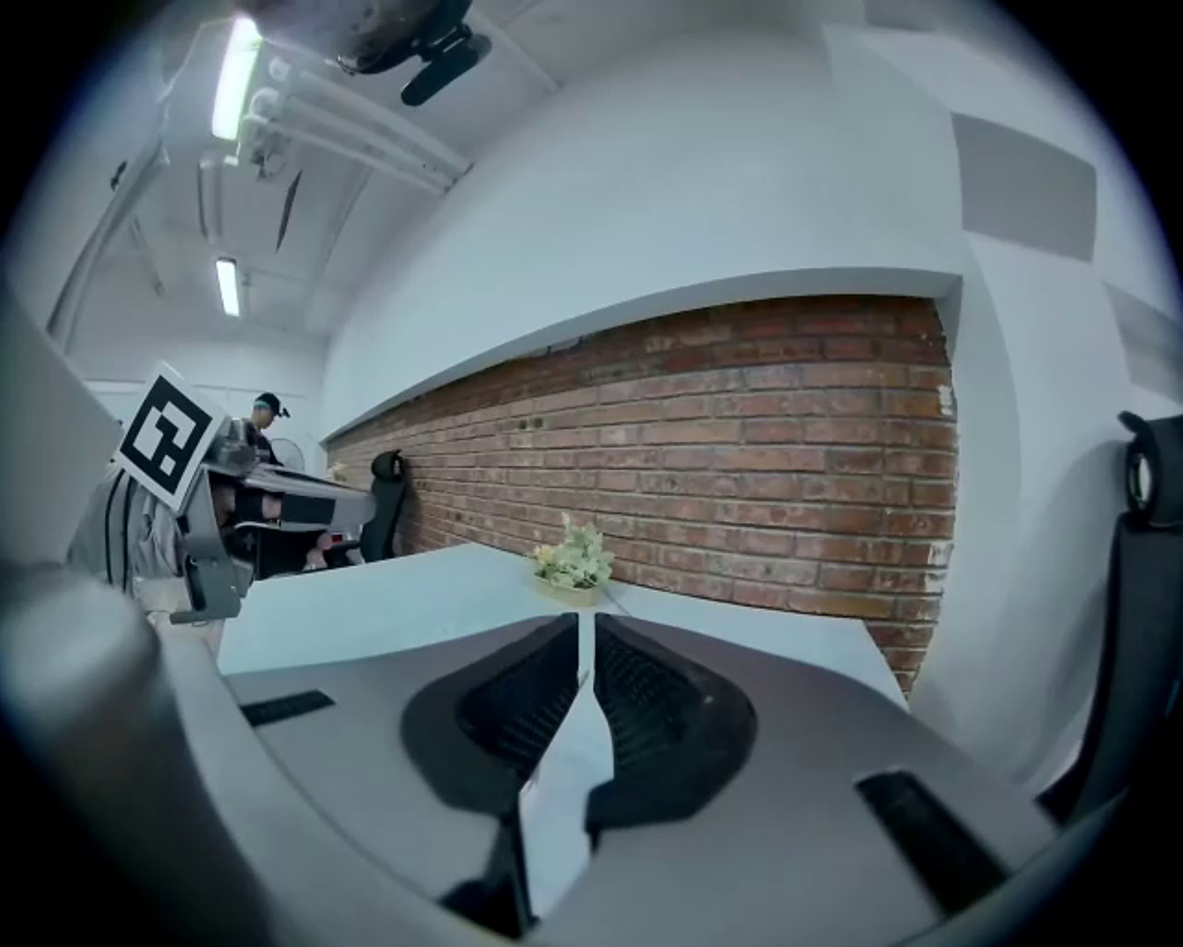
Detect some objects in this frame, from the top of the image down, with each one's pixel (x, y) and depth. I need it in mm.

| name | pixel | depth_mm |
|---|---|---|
| black office chair | [390, 470] | 1278 |
| potted plant | [575, 570] | 585 |

